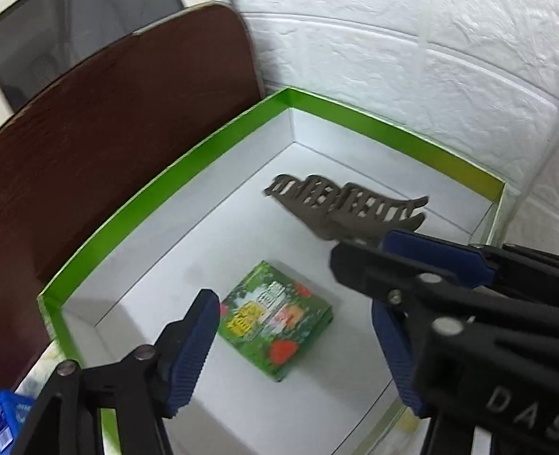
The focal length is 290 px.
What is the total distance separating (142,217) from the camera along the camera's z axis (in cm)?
20.1

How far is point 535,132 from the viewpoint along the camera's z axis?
0.400 feet

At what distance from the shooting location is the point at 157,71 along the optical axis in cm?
16.3

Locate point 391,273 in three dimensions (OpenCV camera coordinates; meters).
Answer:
(0.037, 0.015, 0.090)

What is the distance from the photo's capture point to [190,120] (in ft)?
0.671

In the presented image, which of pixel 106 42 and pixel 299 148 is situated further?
pixel 299 148

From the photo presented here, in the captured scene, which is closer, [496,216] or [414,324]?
[414,324]

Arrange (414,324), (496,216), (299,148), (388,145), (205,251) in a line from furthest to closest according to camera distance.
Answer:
1. (299,148)
2. (205,251)
3. (388,145)
4. (496,216)
5. (414,324)

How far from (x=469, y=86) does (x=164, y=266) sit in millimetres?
265

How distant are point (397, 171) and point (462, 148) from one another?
0.063 metres

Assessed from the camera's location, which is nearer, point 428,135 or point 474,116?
point 474,116

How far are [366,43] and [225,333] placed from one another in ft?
0.717

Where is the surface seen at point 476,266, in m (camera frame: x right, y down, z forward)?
(0.082, 0.017, 0.101)

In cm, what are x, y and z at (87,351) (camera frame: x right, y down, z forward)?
(-13.6, 8.6, 15.7)

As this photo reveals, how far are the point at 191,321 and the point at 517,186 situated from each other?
21.8cm

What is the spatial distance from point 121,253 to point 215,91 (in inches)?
5.69

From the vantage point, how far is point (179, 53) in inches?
6.57

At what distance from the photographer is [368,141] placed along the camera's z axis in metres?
0.228

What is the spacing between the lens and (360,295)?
0.197m

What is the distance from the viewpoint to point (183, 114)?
19.7cm

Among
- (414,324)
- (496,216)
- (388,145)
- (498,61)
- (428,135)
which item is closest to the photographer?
(414,324)

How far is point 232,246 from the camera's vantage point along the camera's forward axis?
235 millimetres

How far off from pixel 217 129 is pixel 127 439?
0.224m
